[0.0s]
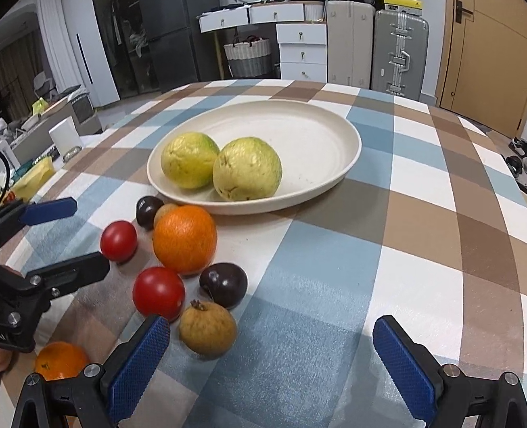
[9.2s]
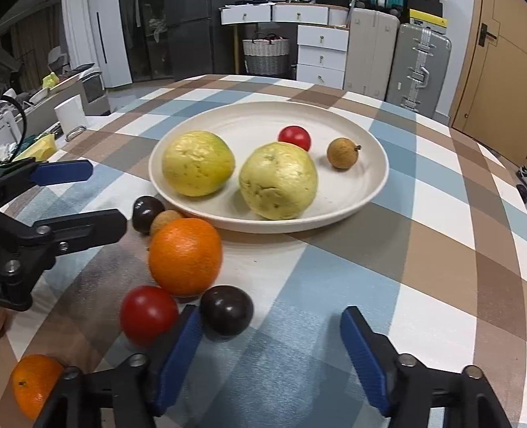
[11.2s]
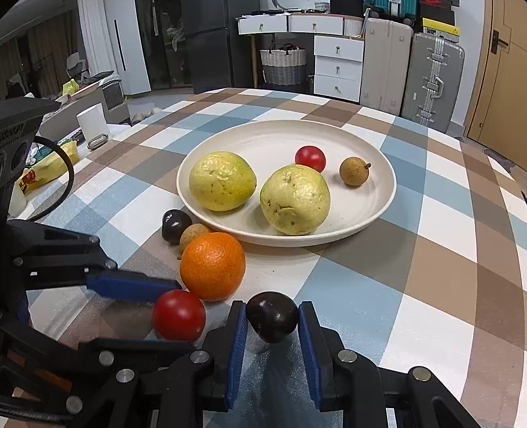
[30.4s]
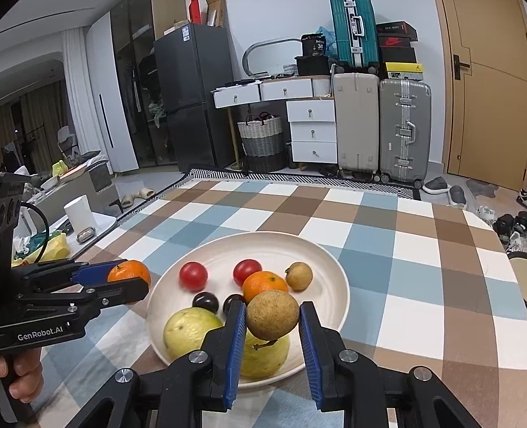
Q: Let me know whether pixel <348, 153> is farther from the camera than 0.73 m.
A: yep
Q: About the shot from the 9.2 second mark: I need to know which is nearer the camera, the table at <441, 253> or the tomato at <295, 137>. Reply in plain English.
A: The closer one is the table.
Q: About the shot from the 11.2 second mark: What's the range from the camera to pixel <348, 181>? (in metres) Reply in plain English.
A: 0.231 m, roughly.
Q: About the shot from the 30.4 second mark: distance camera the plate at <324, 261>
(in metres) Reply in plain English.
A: Depth: 0.270 m.
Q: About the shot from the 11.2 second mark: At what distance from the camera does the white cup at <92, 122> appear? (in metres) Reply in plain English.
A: I'd say 0.653 m.
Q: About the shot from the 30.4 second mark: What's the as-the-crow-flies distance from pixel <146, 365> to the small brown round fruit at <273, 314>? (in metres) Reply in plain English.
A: Approximately 0.185 m.
